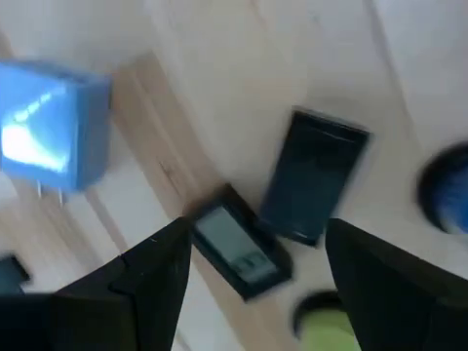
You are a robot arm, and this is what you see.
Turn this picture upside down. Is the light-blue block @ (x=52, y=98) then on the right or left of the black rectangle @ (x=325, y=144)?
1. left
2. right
2
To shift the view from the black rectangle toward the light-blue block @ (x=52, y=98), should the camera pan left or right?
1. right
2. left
2
